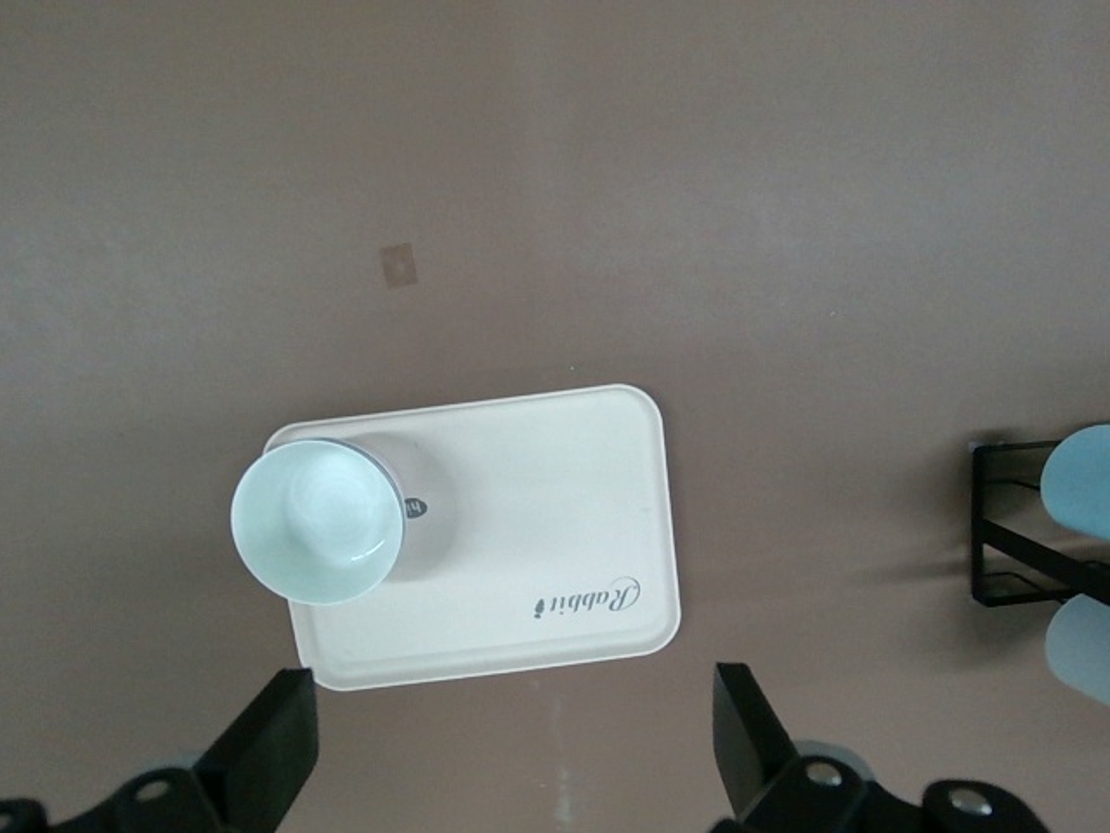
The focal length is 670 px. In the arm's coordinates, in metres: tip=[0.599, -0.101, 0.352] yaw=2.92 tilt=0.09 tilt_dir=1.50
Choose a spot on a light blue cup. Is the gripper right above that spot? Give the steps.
Light blue cup: at (1077, 469)
Spot straight below the gripper: (541, 423)
Error right in the image: about 0.353 m
Error up in the image: about -0.021 m
Image right, in the arm's axes = (cos(yaw), sin(yaw)) = (cos(2.92), sin(2.92)) = (-0.976, 0.220)
Image up, in the arm's axes = (-sin(yaw), cos(yaw)) = (-0.220, -0.976)
Move = error right * image right + error up * image up = 0.353 * (-0.976, 0.220) + (-0.021) * (-0.220, -0.976) = (-0.340, 0.098) m
Target = tip + move = (0.599, -0.101) + (-0.340, 0.098) = (0.259, -0.003) m
Length of the move = sqrt((-0.340)^2 + 0.098^2) = 0.354 m
Lined up (within 0.02 m)? 0.354 >= 0.02, so no
